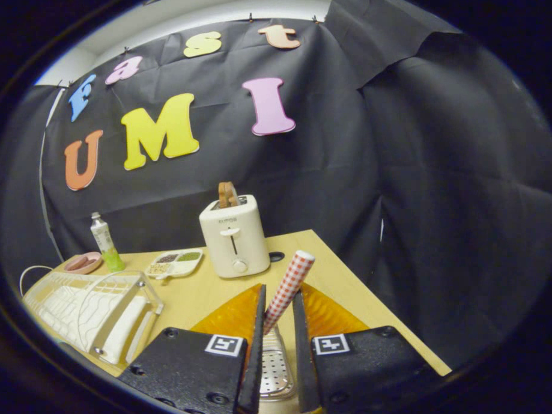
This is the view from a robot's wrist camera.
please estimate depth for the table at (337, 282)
From the viewpoint of this photo, the table at (337, 282) is 0.323 metres away.

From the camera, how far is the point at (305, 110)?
The depth of the point at (305, 110) is 0.644 metres.

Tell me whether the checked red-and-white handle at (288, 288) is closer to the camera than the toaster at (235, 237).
yep

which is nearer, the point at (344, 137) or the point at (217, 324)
Comparing the point at (344, 137) with the point at (217, 324), the nearer to the camera is the point at (217, 324).

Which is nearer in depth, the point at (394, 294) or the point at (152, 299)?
For the point at (394, 294) versus the point at (152, 299), closer to the camera is the point at (152, 299).

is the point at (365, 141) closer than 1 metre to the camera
yep

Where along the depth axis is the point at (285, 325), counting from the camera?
The camera is separated from the point at (285, 325) by 0.229 metres.

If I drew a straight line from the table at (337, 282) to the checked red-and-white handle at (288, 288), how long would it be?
In the real scene, the table at (337, 282) and the checked red-and-white handle at (288, 288) are separated by 0.256 metres, point to point.

